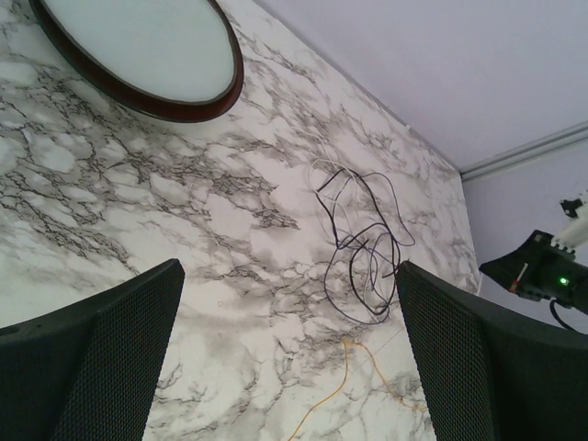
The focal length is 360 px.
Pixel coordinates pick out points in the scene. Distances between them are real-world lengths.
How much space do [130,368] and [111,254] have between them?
201 mm

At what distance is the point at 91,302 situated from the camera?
0.098m

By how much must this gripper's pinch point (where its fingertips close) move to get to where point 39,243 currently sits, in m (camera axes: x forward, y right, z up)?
(0.098, -0.171, 0.003)

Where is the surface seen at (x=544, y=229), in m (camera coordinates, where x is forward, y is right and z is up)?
(0.803, 0.565, -0.017)

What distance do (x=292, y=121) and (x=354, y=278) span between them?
8.93 inches

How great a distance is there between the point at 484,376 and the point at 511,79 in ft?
2.533

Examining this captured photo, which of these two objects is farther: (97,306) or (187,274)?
(187,274)

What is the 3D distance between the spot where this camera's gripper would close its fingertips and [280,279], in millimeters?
246

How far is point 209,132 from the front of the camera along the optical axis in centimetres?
38.1

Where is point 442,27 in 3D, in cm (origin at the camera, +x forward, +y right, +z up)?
(58.6, 24.5, 32.0)

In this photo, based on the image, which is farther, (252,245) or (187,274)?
(252,245)

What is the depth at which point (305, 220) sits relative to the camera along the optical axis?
0.447 metres

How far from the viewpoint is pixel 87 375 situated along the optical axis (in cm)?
8.2

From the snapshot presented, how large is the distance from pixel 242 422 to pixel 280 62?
0.447 m

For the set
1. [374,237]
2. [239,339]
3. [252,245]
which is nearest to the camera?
[239,339]

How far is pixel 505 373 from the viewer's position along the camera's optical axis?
7.4 centimetres

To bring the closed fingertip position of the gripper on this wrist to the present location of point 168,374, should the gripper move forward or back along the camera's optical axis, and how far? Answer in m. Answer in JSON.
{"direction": "forward", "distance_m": 0.133}

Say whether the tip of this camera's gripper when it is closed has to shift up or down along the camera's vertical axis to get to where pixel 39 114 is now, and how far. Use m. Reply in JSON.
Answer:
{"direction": "up", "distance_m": 0.100}

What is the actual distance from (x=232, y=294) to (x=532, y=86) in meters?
0.717

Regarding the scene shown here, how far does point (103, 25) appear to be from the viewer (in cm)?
30.4

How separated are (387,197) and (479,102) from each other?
1.087 feet

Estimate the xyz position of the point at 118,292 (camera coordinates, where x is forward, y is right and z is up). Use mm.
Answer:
(105, -51, -21)

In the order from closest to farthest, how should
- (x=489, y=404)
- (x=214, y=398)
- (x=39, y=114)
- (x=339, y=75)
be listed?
(x=489, y=404) < (x=39, y=114) < (x=214, y=398) < (x=339, y=75)

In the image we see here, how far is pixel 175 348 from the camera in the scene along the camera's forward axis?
0.956 ft

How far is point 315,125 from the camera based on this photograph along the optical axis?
1.712 ft

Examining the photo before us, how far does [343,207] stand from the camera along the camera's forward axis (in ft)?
1.675
